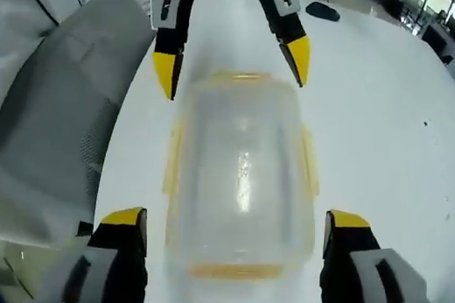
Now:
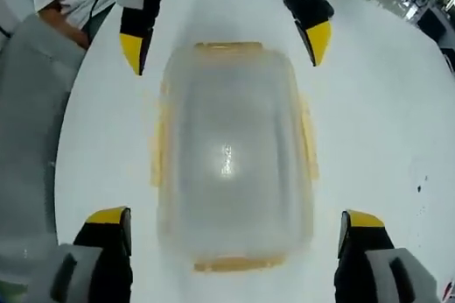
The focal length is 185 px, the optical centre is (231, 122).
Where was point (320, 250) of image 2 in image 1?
[365, 147]
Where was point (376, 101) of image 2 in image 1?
[377, 65]
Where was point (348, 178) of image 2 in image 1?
[368, 101]
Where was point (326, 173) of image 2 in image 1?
[352, 96]
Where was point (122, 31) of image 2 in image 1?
moved
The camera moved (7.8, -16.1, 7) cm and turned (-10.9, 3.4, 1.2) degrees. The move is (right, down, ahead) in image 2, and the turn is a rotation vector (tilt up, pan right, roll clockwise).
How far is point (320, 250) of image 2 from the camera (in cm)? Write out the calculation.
Match in image 1: (365, 147)
Lens distortion: too large to triangulate
Depth by eye ~ 16.2 cm
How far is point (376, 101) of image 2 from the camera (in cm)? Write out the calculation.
Match in image 1: (377, 65)
Lens distortion: too large to triangulate
Depth by eye ~ 23.1 cm
